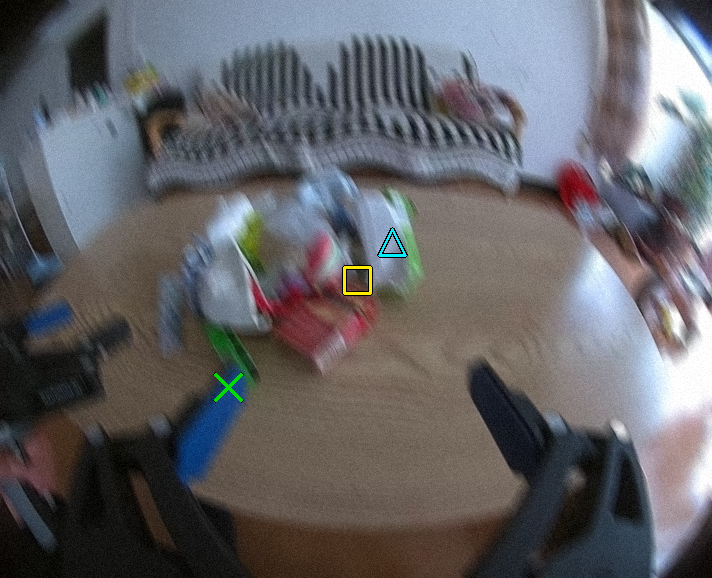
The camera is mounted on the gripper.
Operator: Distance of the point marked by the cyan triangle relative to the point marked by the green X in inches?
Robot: 9
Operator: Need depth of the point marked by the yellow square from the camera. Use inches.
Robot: 12
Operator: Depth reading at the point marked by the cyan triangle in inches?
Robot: 11
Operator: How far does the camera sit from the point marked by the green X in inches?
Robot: 4
